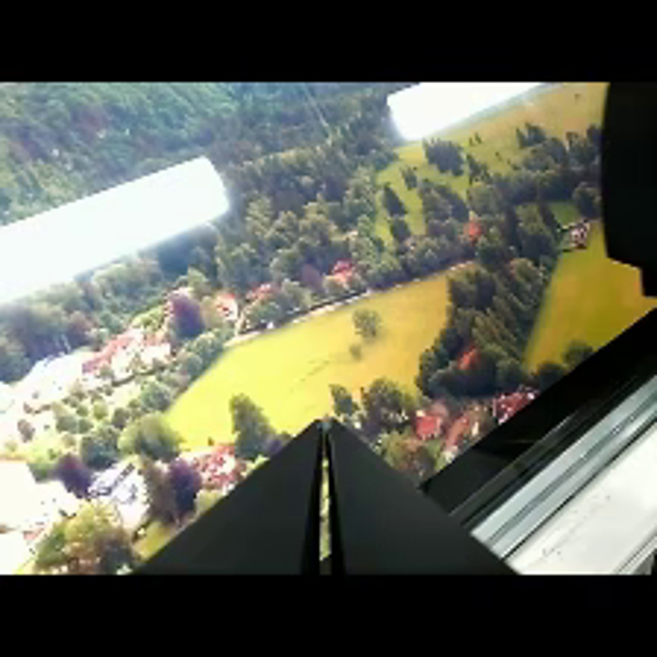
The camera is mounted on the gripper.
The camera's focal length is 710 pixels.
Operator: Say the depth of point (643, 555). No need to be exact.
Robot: 72 cm.
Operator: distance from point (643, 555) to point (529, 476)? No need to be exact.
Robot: 14 cm.
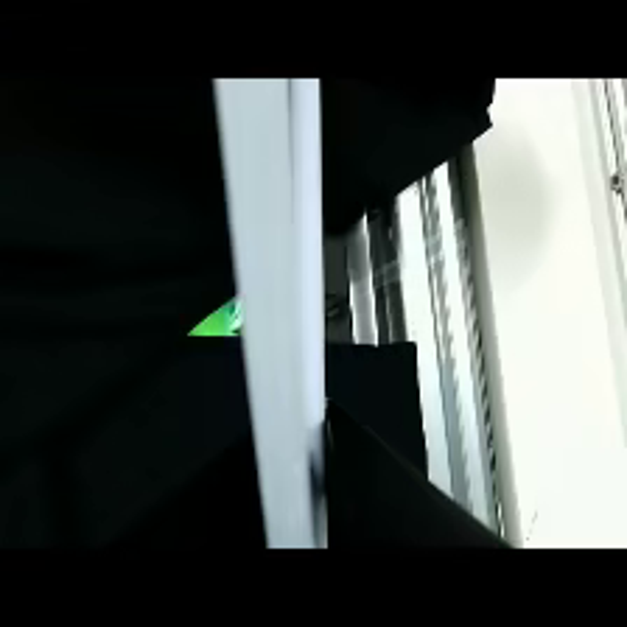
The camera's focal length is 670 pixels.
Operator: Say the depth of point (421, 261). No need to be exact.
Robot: 32 cm.
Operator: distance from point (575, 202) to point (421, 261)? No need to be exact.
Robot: 9 cm.
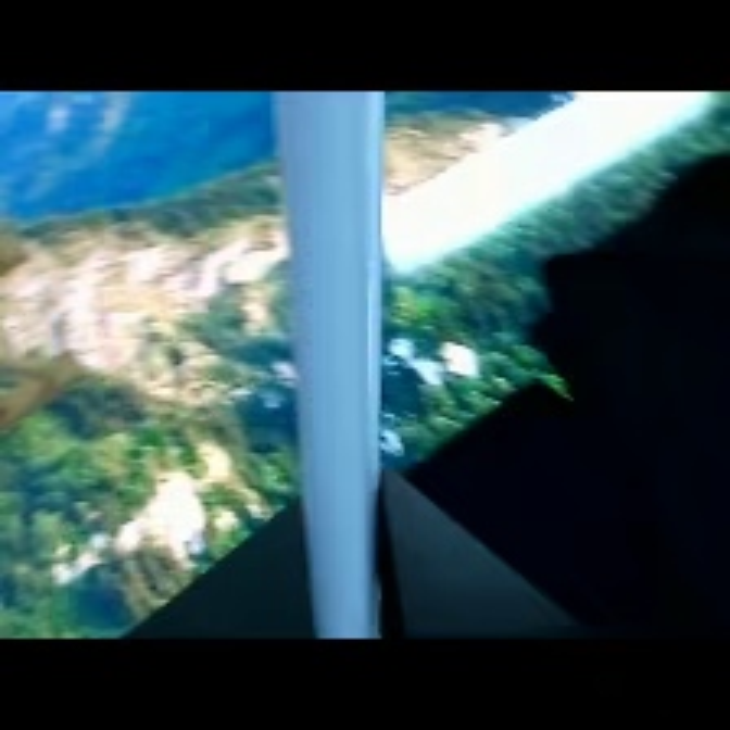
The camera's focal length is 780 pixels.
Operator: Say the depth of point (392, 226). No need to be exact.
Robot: 49 cm.
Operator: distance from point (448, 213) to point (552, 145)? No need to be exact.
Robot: 8 cm.
